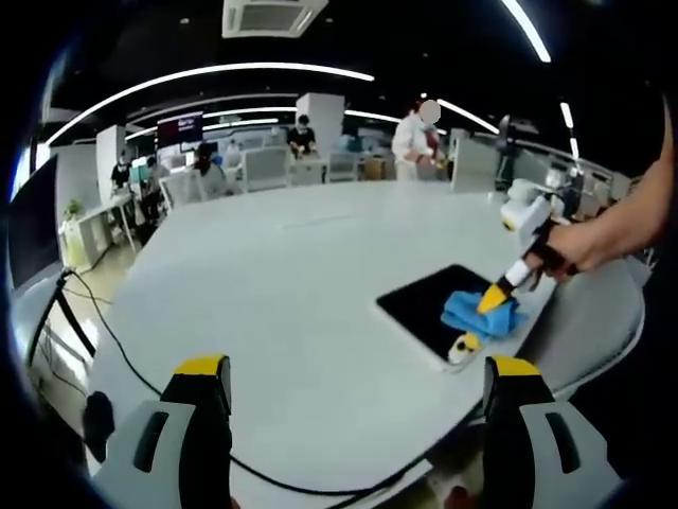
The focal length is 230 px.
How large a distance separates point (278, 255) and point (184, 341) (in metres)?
0.28

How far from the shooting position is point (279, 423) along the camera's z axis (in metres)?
0.17

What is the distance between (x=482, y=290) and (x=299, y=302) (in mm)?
329

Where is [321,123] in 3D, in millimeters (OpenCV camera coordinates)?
(-671, -3095, 4432)

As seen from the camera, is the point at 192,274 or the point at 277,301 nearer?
the point at 277,301

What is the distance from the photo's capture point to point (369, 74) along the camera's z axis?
130.69 inches

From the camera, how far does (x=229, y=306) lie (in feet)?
1.04

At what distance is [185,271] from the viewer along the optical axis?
39.5 cm

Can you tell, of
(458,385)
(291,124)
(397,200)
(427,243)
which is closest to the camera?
(458,385)

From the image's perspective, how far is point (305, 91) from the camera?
416.1 cm

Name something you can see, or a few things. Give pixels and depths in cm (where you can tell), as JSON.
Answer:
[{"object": "dark rectangular mirror", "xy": [434, 306]}, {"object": "large white oval table", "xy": [285, 276], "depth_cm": 40.3}, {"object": "black cable", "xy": [127, 355]}, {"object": "blue cleaning cloth", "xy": [473, 314], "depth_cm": 28.5}]

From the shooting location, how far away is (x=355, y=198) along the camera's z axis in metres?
0.96

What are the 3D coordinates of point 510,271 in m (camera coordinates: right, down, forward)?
(0.211, 0.017, 0.243)

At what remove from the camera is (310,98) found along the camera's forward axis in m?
4.07

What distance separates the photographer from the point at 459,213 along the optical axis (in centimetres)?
85.3

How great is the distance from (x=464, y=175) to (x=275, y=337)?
1.44 metres

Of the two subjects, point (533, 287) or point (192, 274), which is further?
point (192, 274)

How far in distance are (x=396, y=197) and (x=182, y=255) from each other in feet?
2.96
